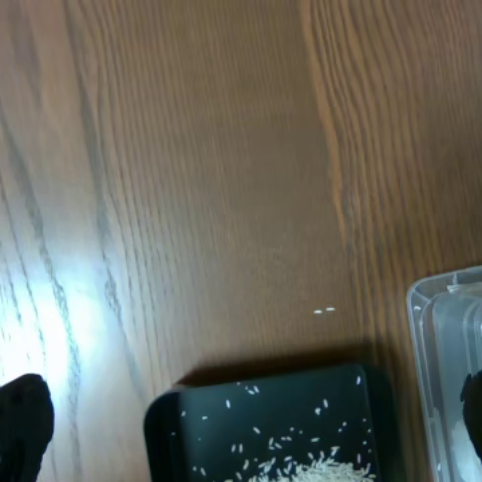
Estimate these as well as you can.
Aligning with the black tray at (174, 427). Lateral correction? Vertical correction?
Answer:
left 0.066m and down 0.223m
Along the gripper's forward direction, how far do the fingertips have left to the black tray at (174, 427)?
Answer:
0.183m
